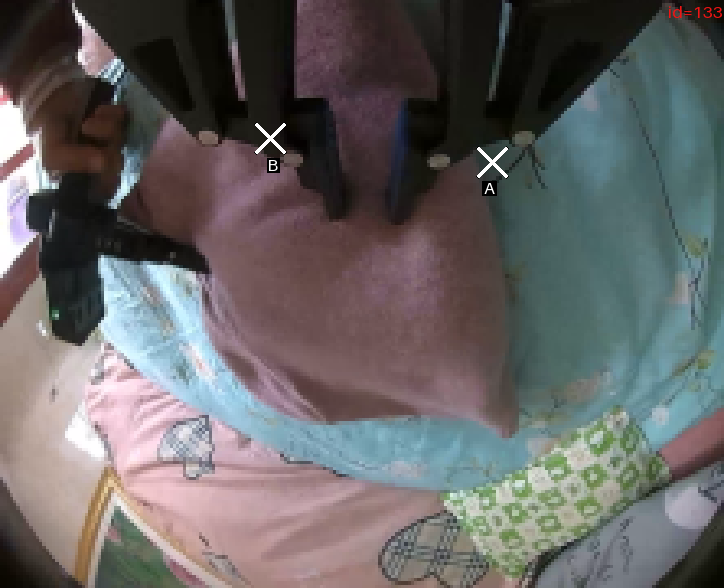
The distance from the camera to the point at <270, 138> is 68 mm.
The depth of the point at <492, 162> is 115 mm.
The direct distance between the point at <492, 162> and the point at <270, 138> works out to 100 mm.
